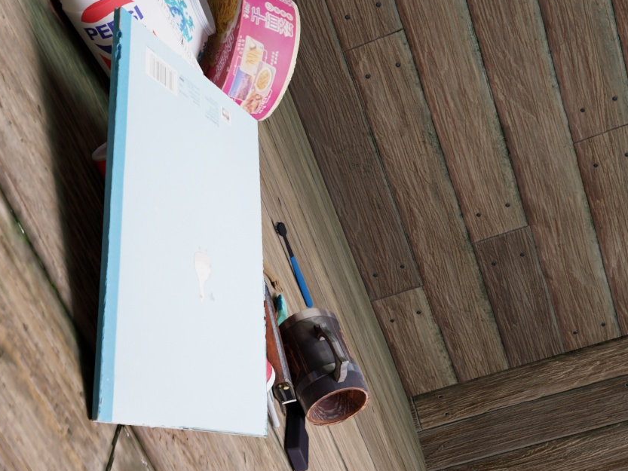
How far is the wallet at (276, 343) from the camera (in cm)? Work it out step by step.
Edges: (265, 284), (290, 402)
Physical span across the view ≈ 13.3 cm
Span in the image = √((290 - 265)² + (402 - 284)²) = 121 px
Focal length ≈ 690 px
Depth = focal length × physical span / span in the image = 690 × 13.3 / 121 = 75.8 cm
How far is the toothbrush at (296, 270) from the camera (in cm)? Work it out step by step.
Edges: (277, 221), (312, 307)
Physical span across the view ≈ 15.7 cm
Span in the image = √((312 - 277)² + (307 - 221)²) = 93 px
Depth = focal length × physical span / span in the image = 690 × 15.7 / 93 = 116.5 cm
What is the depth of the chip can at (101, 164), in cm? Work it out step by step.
Edges: (95, 148), (273, 384)
Physical span across the view ≈ 21.5 cm
Span in the image = √((273 - 95)² + (384 - 148)²) = 296 px
Depth = focal length × physical span / span in the image = 690 × 21.5 / 296 = 50.1 cm
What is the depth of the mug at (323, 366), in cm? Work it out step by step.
Edges: (297, 312), (345, 420)
Physical span across the view ≈ 13.3 cm
Span in the image = √((345 - 297)² + (420 - 312)²) = 118 px
Depth = focal length × physical span / span in the image = 690 × 13.3 / 118 = 77.8 cm
